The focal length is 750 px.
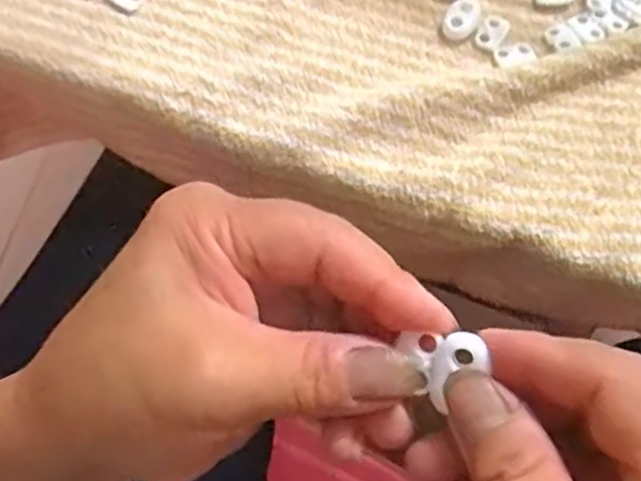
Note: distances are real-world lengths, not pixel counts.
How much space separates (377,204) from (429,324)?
0.462 ft

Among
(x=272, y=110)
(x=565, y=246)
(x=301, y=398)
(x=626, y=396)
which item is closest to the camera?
(x=626, y=396)

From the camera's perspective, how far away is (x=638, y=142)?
13.07 inches

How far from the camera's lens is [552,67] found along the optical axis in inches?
13.31

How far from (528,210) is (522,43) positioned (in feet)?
0.286

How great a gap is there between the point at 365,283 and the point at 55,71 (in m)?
0.232

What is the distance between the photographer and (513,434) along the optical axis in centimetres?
17.8

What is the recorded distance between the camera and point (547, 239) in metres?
0.314

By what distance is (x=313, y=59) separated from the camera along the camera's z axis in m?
0.353

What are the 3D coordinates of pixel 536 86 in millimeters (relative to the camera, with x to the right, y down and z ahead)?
(98, -70, 337)

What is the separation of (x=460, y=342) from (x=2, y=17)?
0.956 ft

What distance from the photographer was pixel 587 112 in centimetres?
34.0

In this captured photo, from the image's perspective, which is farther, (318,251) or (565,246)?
(565,246)

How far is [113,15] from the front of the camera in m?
0.370

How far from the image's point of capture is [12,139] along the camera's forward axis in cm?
43.1

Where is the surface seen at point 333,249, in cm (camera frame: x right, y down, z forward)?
(0.3, 0.2, 19.7)

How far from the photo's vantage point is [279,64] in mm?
351

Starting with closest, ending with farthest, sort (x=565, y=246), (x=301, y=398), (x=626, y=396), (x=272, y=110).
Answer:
(x=626, y=396)
(x=301, y=398)
(x=565, y=246)
(x=272, y=110)

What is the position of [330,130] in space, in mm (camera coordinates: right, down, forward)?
(5, -49, 335)

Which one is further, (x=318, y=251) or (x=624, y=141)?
(x=624, y=141)

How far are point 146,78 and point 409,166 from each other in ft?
0.420

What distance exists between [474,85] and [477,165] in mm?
37

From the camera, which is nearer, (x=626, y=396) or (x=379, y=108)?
(x=626, y=396)
